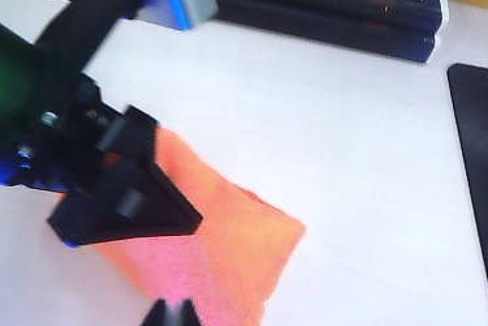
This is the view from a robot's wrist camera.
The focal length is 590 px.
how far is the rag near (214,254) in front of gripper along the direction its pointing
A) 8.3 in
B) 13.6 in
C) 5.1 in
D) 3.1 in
A
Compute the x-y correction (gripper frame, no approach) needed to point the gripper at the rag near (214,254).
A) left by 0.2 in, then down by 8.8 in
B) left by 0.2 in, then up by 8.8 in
A
